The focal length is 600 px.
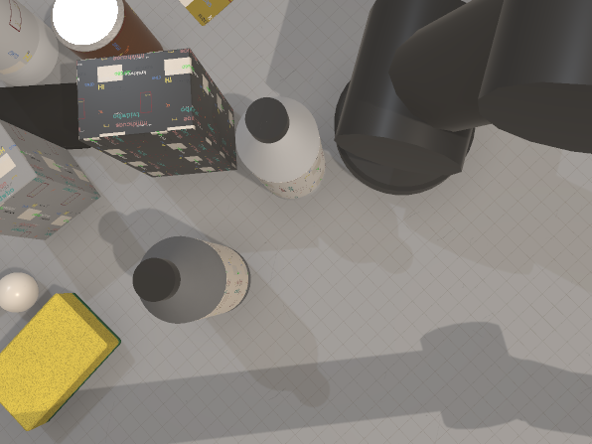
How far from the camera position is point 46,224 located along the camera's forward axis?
591 millimetres

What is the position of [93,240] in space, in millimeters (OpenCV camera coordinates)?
(-209, 19, 619)

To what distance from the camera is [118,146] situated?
1.573 feet

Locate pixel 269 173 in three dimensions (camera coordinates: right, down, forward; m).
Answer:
(-0.021, -0.038, 0.468)

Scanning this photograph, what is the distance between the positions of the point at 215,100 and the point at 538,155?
315mm

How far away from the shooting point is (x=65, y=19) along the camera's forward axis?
51.3 cm

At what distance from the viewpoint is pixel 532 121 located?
30.5cm

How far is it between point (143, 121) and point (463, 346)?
358 mm

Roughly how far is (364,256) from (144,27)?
0.30 m

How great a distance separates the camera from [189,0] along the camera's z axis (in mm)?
633

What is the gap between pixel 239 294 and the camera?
55.6cm

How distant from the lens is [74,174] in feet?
1.94

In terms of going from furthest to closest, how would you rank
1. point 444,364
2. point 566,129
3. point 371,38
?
point 444,364, point 371,38, point 566,129

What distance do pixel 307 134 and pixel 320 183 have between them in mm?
138

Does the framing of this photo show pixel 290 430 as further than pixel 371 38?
Yes

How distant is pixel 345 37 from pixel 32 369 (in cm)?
44.9

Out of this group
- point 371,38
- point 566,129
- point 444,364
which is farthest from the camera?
point 444,364

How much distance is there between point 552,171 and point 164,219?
1.267ft

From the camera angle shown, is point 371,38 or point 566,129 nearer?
point 566,129

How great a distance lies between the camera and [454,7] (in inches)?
16.66

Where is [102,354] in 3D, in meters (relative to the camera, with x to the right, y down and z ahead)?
(-0.186, 0.127, 0.577)

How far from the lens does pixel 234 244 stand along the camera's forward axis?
1.984 ft
